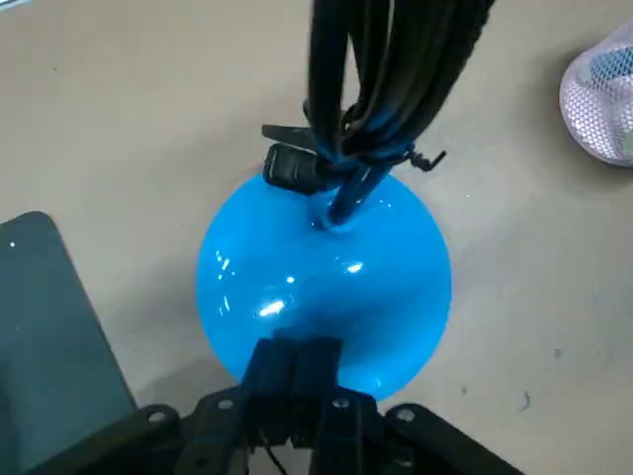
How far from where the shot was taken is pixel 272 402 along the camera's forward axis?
10.9cm

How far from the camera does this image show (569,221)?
9.10 inches

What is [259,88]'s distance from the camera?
0.739 ft

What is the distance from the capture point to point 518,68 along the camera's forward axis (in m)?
0.241

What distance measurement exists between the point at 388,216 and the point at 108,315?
0.160 meters

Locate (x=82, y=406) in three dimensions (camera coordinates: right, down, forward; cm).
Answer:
(-12.2, 8.5, 19.5)

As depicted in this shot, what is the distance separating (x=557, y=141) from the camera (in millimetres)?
237

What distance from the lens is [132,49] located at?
0.222 metres

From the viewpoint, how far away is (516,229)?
228 mm

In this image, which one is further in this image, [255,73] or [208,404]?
[255,73]

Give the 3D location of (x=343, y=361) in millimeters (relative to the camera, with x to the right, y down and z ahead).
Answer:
(13, 63, 201)

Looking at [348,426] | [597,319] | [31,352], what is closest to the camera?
[348,426]

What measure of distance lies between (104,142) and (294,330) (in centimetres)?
14.9

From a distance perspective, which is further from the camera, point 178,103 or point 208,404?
point 178,103

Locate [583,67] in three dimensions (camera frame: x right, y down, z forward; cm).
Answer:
(16.2, -10.7, 23.2)

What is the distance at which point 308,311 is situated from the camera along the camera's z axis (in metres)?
0.203

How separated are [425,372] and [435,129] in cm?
14.3

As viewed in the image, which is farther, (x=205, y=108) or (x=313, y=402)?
(x=205, y=108)

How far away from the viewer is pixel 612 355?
22.3 centimetres

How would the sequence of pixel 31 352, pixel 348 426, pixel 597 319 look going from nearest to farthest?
pixel 348 426 < pixel 31 352 < pixel 597 319

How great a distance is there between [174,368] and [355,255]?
0.372 feet

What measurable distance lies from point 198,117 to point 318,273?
0.114 meters

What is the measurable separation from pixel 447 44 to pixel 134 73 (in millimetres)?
214
